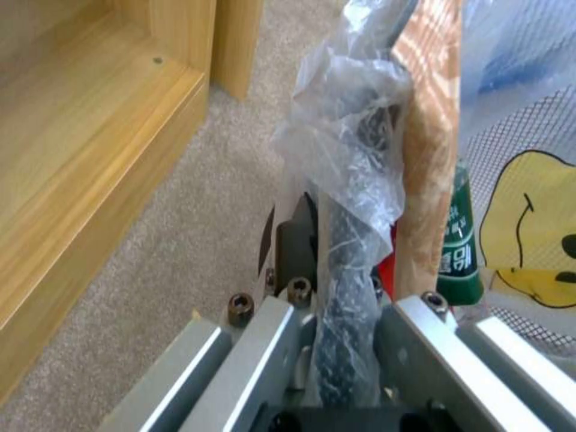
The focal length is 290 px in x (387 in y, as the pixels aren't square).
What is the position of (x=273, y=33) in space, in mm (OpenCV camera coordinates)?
(-35, -383, 806)

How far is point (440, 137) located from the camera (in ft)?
0.321

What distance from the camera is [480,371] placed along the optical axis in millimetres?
68

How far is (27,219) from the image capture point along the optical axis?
0.325m

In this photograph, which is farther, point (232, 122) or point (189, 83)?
point (232, 122)

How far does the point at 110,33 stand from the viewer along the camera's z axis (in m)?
0.478

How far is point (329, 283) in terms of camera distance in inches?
3.92

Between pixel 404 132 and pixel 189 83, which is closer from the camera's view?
pixel 404 132

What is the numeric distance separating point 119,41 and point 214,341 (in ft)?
1.741

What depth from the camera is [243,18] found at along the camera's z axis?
0.529m

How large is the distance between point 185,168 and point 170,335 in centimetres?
22.4

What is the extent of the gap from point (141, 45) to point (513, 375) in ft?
1.870

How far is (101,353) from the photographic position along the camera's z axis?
375 millimetres

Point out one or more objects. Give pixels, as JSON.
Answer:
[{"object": "green bottle", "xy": [458, 246]}]

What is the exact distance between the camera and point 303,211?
128 mm

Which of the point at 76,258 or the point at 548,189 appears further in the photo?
the point at 76,258

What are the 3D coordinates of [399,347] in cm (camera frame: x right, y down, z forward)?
(3.4, 2.9, 8.8)
